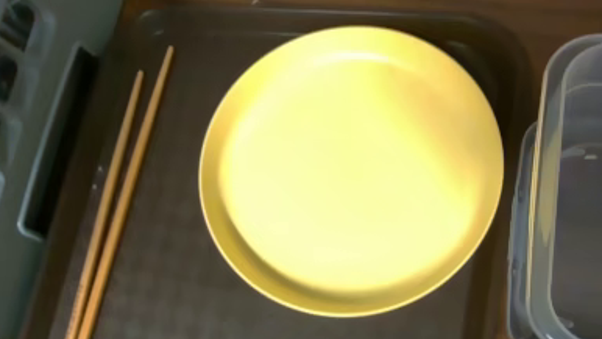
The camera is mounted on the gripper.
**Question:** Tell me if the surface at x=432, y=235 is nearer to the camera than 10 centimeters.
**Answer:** no

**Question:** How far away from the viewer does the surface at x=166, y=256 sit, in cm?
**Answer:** 34.2 centimeters

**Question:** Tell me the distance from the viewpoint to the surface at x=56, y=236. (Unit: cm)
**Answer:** 35.9 centimeters

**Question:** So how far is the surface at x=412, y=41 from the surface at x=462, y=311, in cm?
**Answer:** 17.0 centimeters

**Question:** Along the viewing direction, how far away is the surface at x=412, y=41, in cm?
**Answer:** 33.6 centimeters

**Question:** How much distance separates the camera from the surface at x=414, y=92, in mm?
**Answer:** 337 millimeters

